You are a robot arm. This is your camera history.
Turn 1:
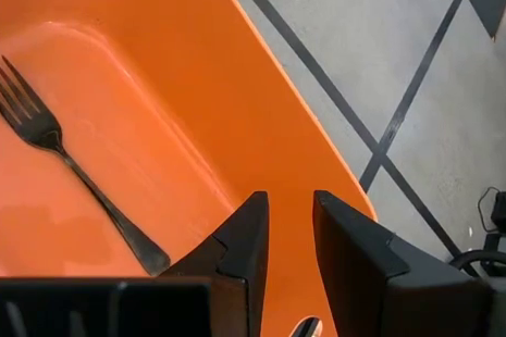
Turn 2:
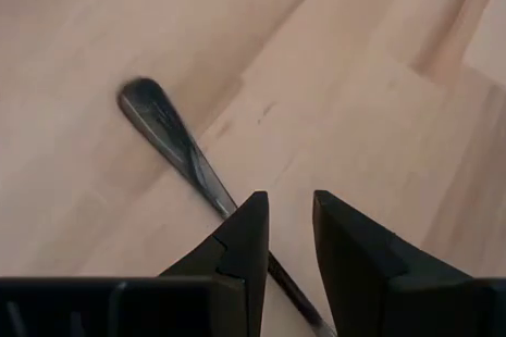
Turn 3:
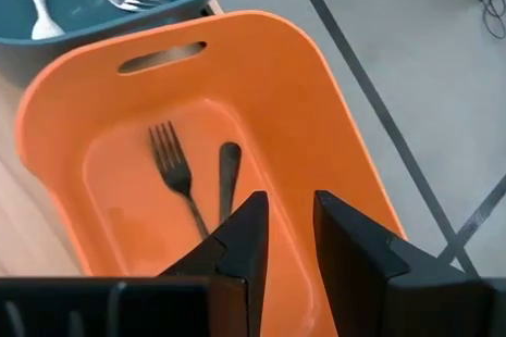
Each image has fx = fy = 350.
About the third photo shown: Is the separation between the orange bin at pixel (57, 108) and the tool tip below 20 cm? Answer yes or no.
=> Yes.
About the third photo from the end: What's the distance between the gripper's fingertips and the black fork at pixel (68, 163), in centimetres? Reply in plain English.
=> Distance from the fingertips to the black fork at pixel (68, 163): 18.8 cm.
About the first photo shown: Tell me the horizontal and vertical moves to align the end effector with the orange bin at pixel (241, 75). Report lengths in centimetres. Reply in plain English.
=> Aiming the tool tip at the orange bin at pixel (241, 75) without moving forward requires 2.3 cm left and 1.9 cm up.
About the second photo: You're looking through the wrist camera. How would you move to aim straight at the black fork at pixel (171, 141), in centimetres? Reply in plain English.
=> Lining up the fingers on the black fork at pixel (171, 141) means moving them 4.9 cm left and 0.3 cm up.
